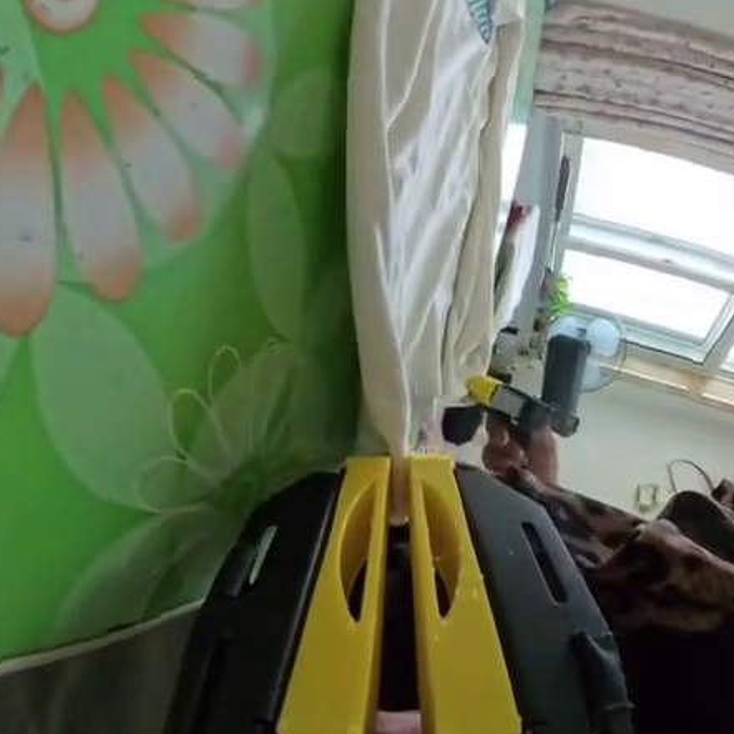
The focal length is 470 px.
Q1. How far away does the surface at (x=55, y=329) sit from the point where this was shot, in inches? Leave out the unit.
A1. 3.2

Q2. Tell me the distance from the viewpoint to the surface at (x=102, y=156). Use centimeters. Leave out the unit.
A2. 8.1

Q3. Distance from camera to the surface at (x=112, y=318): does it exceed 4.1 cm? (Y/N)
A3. Y.

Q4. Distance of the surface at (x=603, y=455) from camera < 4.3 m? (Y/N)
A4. Y.

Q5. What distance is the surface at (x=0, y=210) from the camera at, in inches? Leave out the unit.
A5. 2.5

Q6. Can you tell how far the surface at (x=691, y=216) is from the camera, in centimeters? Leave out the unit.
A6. 228.0

